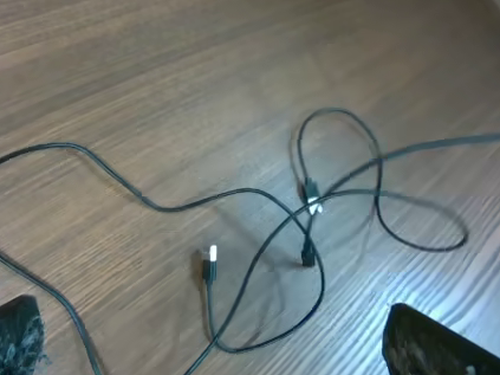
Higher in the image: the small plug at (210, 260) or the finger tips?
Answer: The small plug at (210, 260).
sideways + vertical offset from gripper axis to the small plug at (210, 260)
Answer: 0.6 cm left, 13.3 cm down.
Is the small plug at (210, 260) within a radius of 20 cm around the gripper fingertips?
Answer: No.
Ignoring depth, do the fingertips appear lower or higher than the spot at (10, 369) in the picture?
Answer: Higher.
